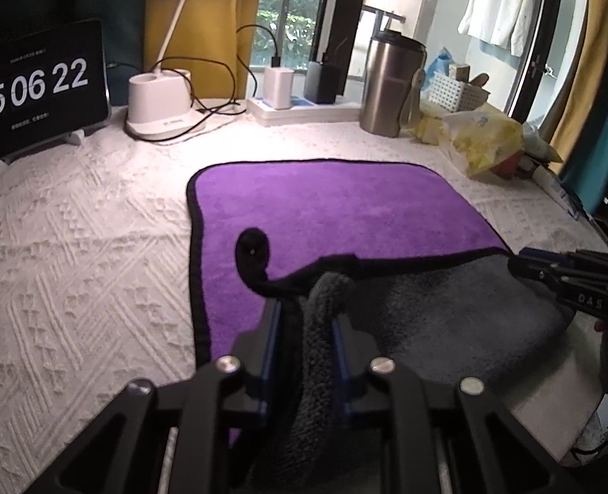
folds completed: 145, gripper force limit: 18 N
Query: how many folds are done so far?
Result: 145 folds have been completed.
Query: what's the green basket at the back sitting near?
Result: The basket is white, not green; it's near some plastic bags.
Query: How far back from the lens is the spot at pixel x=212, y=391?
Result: 6.6 cm from the camera.
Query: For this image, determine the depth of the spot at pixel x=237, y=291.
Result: 17.6 cm.
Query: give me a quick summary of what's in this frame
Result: A gripper is holding the edge of a purple and grey cloth with black trim on a table with a white textured cover, with a clock display, chargers, a tumbler and a basket behind it.
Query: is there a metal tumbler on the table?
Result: Yes, near the back.
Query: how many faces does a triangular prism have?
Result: Five.
